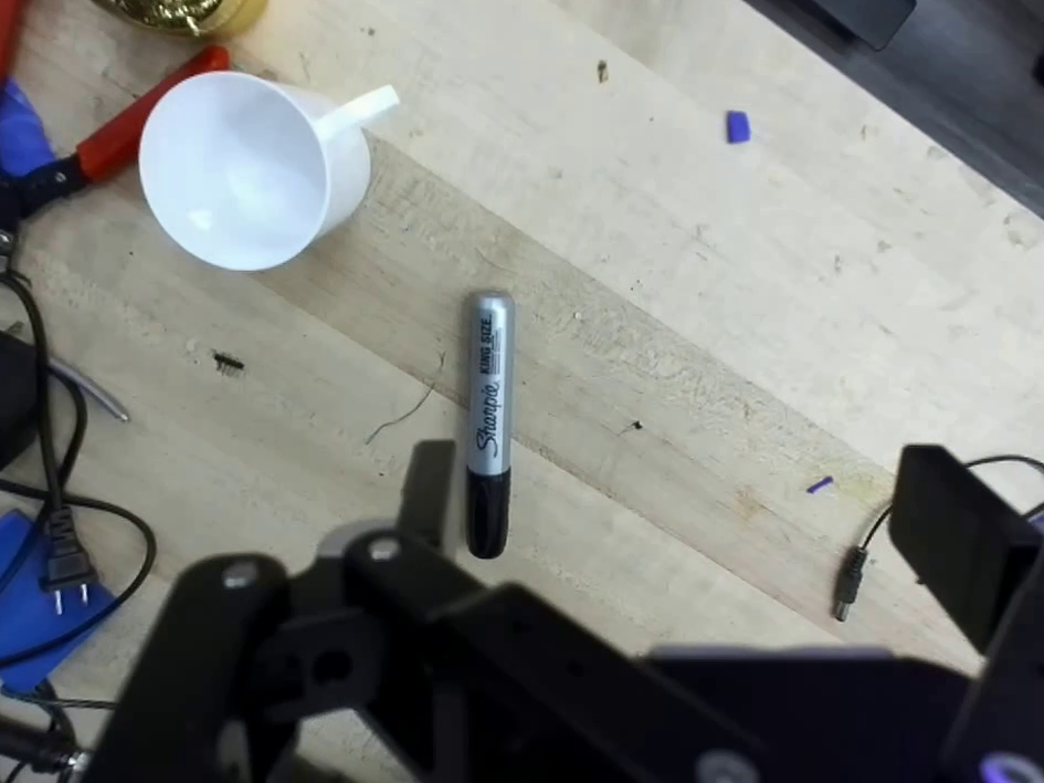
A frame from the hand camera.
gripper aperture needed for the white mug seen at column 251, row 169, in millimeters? around 95 millimeters
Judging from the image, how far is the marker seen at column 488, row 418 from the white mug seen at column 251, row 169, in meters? around 0.156 meters
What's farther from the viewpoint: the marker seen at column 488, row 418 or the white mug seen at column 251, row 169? the marker
